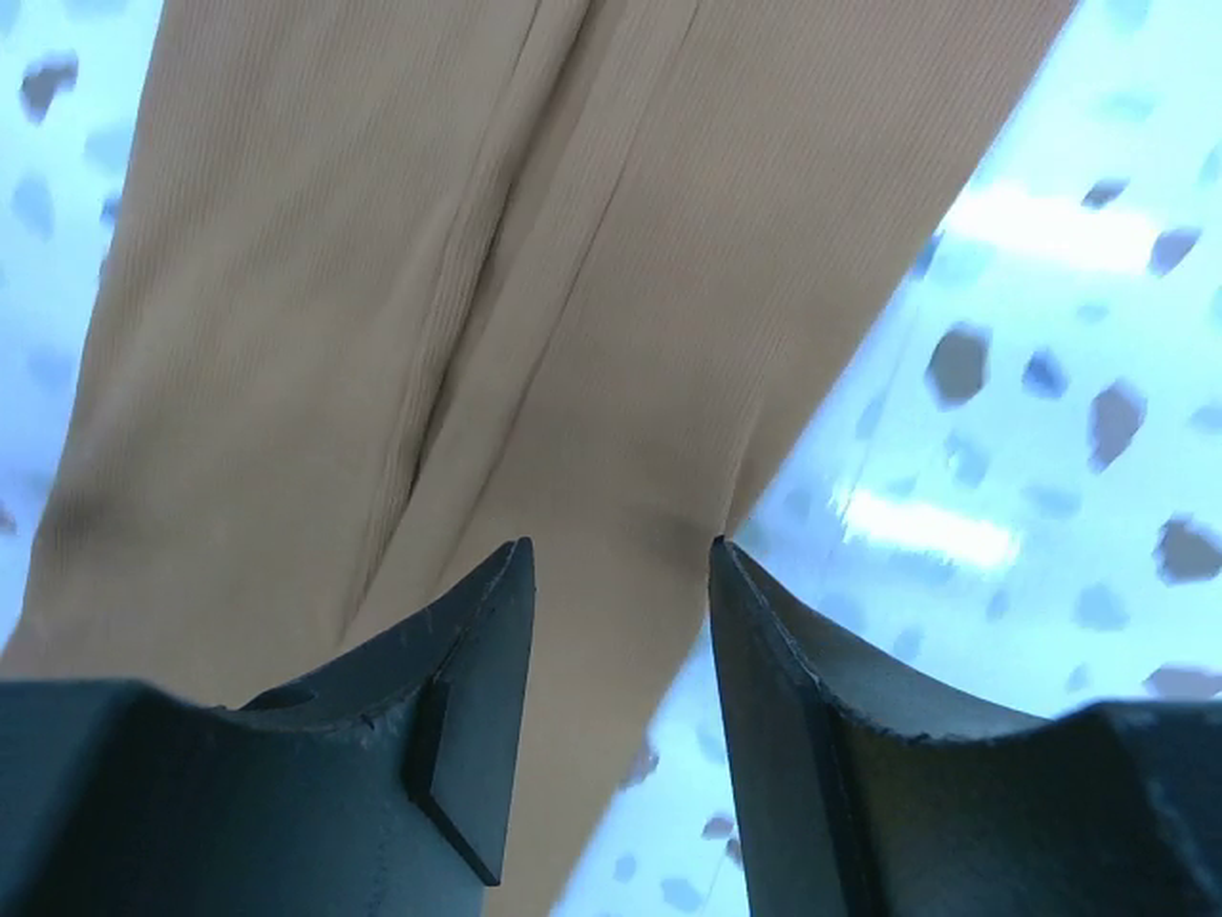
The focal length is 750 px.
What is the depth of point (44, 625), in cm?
24.5
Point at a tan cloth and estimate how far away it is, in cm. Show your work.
Position in the image: (472, 276)
Edges: (137, 141), (780, 456)
Span in the image = sqrt((780 - 137)^2 + (456 - 141)^2) = 716 px
Real span ≈ 18.7 cm
Distance from the camera = focal length * real span / span in the image = 750 * 18.7 / 716 = 19.6 cm
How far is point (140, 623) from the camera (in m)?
0.240
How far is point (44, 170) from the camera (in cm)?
20.0
